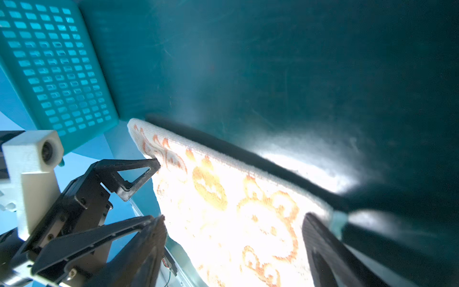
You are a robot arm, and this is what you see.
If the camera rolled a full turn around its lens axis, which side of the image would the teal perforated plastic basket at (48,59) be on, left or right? left
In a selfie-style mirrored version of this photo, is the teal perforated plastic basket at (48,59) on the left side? no
